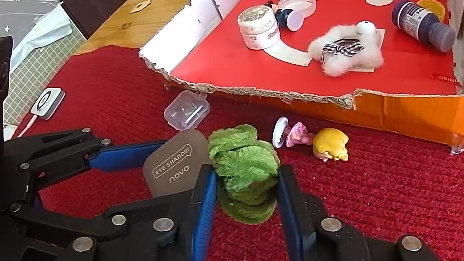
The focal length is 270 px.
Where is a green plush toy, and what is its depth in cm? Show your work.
Location: (245, 163)
Opposite edges: (221, 180), (278, 168)
Apparent size = √((278 - 221)² + (180 - 168)²) = 58 px
True size ≈ 2.4 cm
Depth = focal length · true size / apparent size = 270 · 2.4 / 58 = 11.2 cm
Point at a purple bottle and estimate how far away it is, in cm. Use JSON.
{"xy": [417, 22], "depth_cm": 17.4}
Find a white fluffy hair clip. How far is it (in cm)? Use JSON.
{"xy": [347, 47], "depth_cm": 18.9}
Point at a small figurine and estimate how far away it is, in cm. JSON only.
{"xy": [330, 142], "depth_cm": 15.3}
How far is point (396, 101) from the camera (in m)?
0.11
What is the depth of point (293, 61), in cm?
22.4
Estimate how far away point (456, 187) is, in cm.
11.4
